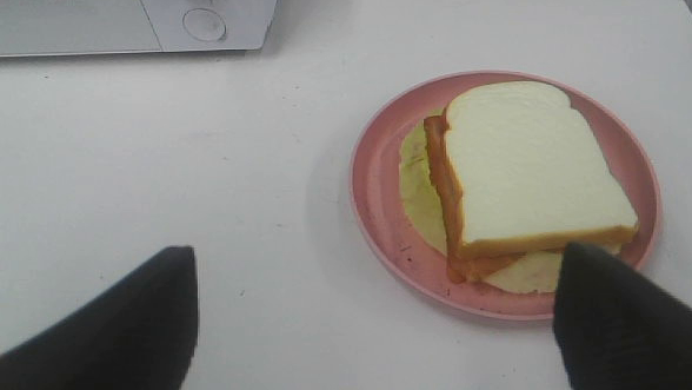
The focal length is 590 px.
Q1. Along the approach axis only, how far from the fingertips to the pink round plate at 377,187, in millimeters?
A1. around 286 mm

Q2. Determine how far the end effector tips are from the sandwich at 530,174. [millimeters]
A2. around 278 mm

